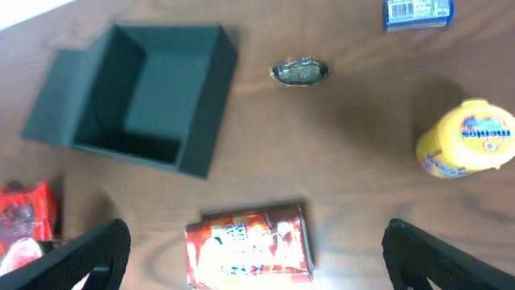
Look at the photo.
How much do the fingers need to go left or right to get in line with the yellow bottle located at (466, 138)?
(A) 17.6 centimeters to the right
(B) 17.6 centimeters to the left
(A)
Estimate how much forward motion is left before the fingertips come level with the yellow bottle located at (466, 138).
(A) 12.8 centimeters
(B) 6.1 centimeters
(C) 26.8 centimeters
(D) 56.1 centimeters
(A)
